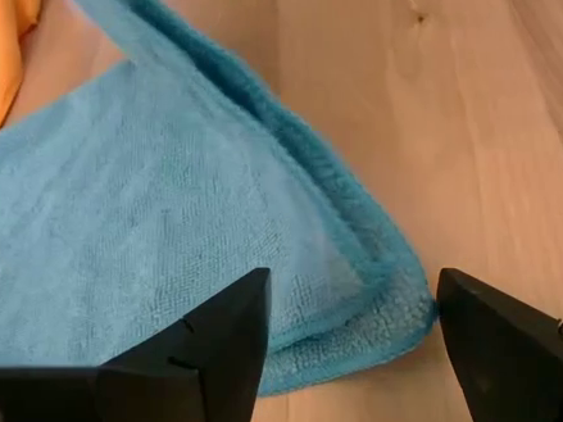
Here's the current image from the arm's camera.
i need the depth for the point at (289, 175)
Looks like 15.7 centimetres.
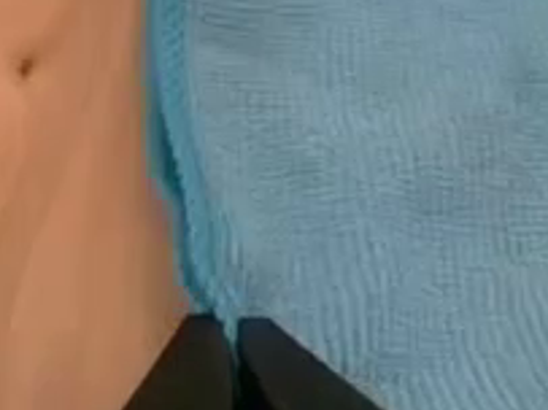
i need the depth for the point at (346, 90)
Looks like 14.7 centimetres.
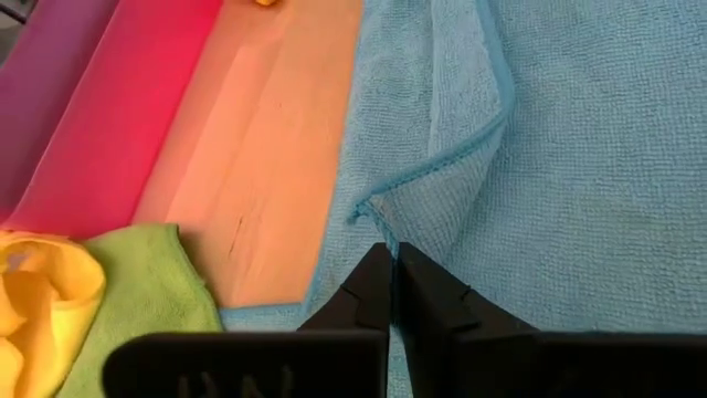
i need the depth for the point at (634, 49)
Looks like 14.3 centimetres.
